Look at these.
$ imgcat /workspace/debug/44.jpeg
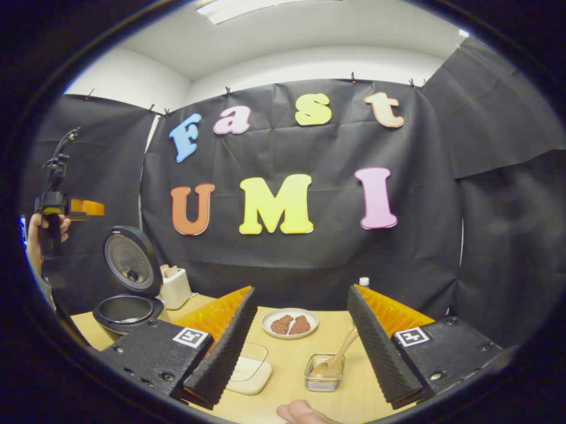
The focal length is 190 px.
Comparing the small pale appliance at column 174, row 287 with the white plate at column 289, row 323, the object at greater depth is the small pale appliance.
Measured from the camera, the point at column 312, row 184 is 855 millimetres away.
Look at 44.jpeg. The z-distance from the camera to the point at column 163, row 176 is 1001 millimetres.
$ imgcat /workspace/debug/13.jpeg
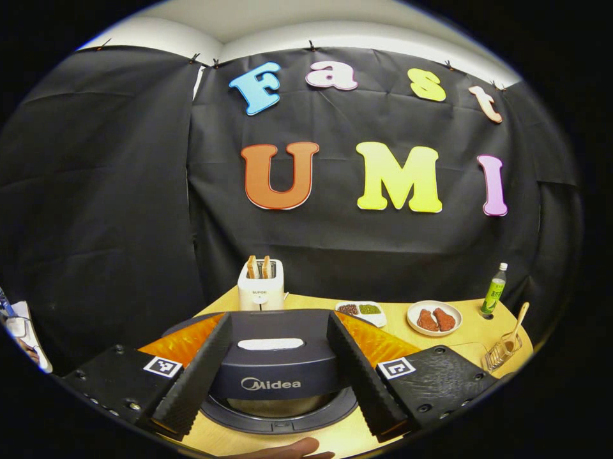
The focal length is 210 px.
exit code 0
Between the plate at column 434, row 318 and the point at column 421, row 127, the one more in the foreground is the plate at column 434, row 318.
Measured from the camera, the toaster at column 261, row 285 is 474 millimetres away.
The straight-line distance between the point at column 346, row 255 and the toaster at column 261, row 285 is 363 millimetres.
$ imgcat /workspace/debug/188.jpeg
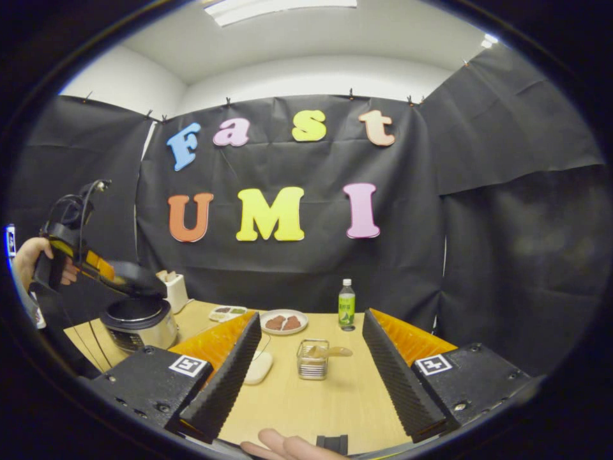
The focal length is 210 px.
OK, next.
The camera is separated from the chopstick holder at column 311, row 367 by 406 millimetres.
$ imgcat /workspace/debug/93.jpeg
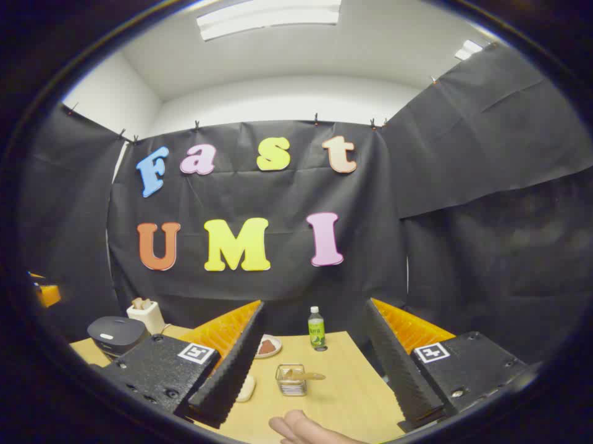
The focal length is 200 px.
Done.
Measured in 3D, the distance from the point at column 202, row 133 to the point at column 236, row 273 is 1056 millimetres.
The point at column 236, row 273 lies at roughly 970 millimetres from the camera.
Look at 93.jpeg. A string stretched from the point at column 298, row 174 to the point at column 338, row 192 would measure 257 millimetres.
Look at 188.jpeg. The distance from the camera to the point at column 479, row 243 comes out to 642 millimetres.
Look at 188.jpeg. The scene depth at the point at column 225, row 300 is 1010 millimetres.
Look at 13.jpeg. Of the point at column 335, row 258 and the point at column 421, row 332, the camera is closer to the point at column 421, row 332.
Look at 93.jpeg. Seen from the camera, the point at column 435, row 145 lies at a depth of 702 millimetres.
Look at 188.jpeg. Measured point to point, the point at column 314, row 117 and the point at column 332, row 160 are 349 millimetres apart.
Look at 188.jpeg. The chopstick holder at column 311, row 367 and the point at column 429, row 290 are 803 millimetres apart.
